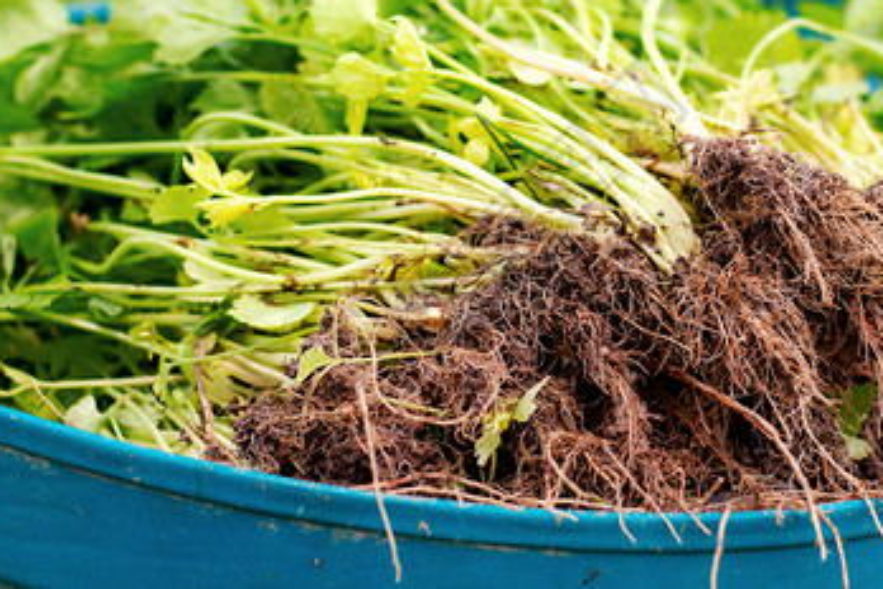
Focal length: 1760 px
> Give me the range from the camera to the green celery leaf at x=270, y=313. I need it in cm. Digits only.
71.5
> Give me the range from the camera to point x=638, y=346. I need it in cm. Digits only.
70.3
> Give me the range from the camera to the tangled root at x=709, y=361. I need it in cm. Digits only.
68.8
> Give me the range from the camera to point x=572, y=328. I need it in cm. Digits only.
69.4
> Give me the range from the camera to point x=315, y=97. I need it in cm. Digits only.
81.7
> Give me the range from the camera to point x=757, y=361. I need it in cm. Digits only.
68.8
